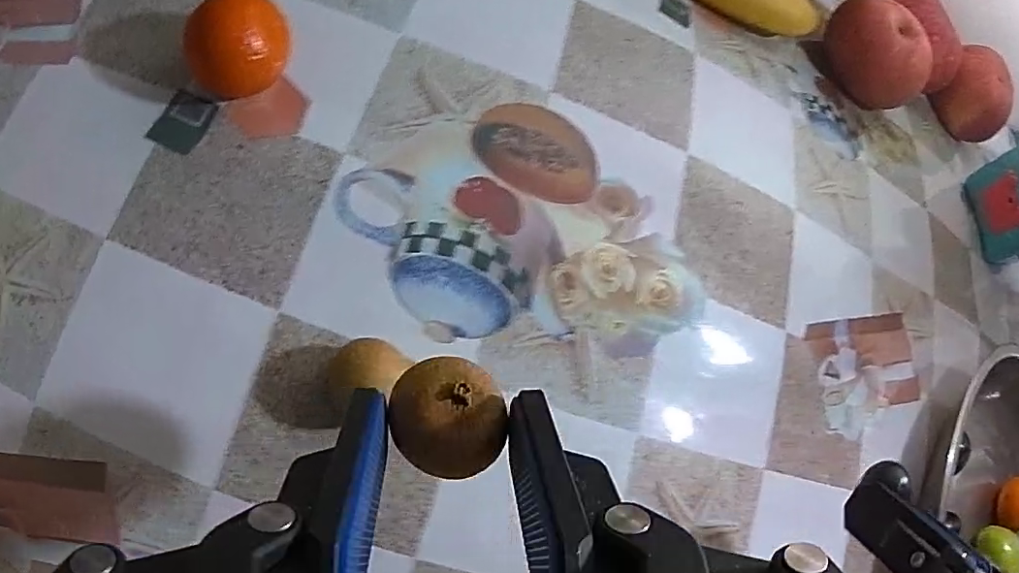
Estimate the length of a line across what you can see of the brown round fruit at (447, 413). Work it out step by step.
Actual size ~ 2.5 cm
Edge pixels: (447, 357), (447, 478)
Size in pixels = 478 - 357 = 121 px
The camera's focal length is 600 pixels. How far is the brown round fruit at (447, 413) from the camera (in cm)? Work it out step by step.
Distance = focal length * actual size / size in pixels = 600 * 2.5 / 121 = 12.4 cm
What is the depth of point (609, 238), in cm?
22.3
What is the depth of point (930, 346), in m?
0.252
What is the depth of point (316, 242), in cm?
19.8
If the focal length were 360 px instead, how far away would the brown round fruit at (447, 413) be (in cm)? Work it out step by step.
Distance = focal length * actual size / size in pixels = 360 * 2.5 / 121 = 7.4 cm
